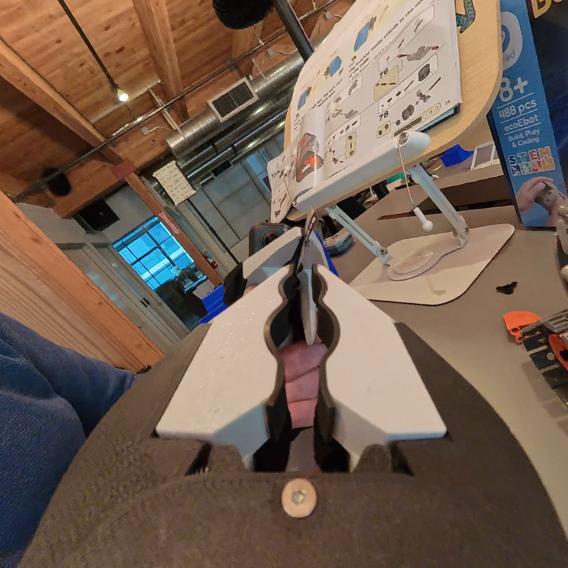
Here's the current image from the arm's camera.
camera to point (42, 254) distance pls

73.1 centimeters

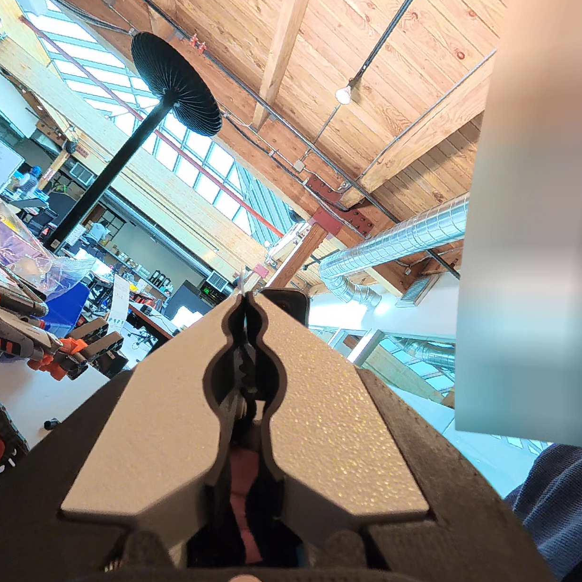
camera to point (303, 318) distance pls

29.9 centimeters

